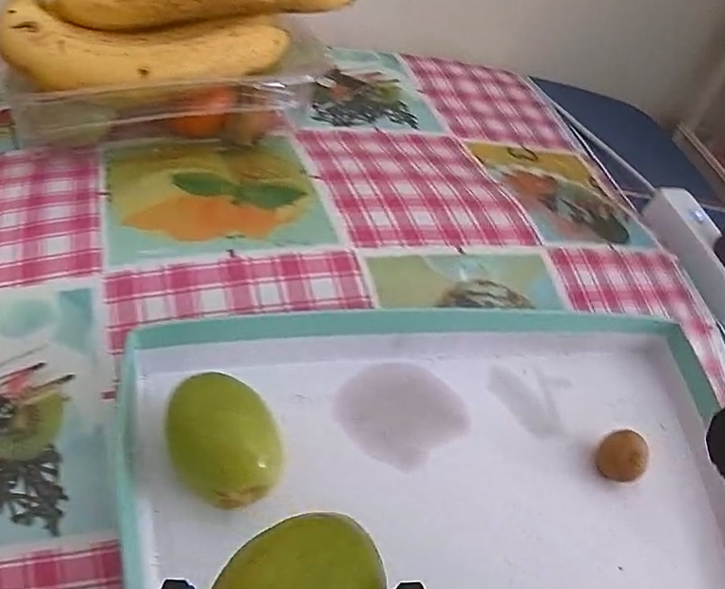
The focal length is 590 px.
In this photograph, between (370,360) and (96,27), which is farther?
(96,27)

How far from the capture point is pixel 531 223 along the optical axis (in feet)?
1.15

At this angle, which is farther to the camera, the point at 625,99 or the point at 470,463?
the point at 625,99

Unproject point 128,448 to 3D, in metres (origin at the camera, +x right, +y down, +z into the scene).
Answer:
(-0.080, 0.051, 0.182)

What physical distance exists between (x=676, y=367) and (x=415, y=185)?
182 mm

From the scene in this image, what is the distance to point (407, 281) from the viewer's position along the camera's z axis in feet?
0.96

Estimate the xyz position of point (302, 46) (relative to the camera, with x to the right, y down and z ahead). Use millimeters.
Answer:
(-31, -154, 334)

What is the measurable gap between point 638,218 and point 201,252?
0.32 m

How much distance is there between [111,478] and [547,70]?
544mm

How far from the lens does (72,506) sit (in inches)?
7.20

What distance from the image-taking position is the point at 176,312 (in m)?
0.25

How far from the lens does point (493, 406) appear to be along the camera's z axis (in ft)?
0.85

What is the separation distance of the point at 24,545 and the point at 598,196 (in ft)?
1.39

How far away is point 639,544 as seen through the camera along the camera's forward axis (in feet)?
0.77

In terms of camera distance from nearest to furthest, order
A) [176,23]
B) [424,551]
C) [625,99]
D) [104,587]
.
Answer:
1. [104,587]
2. [424,551]
3. [176,23]
4. [625,99]

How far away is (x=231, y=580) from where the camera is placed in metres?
0.10

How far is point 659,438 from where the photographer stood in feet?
0.92

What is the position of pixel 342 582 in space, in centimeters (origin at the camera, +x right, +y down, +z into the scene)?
(-0.3, 5.4, 10.0)

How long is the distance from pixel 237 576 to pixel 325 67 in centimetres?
28.1

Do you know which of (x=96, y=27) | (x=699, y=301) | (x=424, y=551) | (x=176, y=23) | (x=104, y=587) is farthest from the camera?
(x=699, y=301)

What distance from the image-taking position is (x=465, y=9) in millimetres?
478

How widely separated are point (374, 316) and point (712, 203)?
45.0cm

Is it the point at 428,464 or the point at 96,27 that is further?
the point at 96,27
